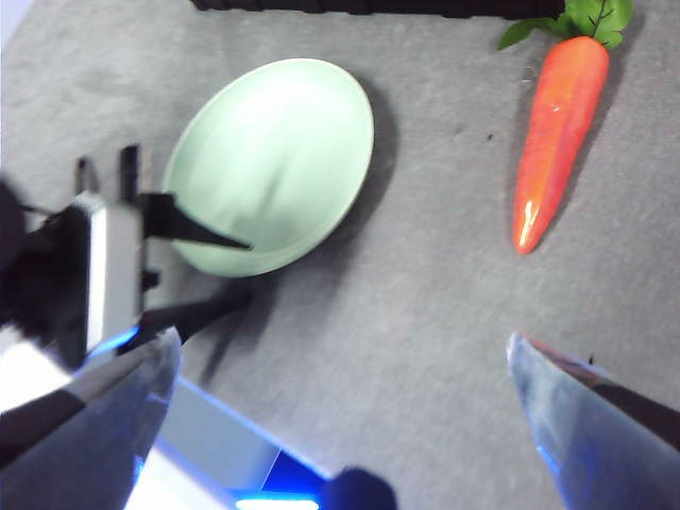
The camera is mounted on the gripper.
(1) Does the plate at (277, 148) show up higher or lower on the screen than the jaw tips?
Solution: The plate at (277, 148) is higher in the shot.
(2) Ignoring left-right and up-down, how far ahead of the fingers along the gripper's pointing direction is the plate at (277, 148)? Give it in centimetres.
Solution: 31.6 centimetres more.
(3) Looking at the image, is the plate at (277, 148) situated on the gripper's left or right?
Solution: That's left.
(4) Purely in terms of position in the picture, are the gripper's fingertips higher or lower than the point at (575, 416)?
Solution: The gripper's fingertips are higher in the picture.
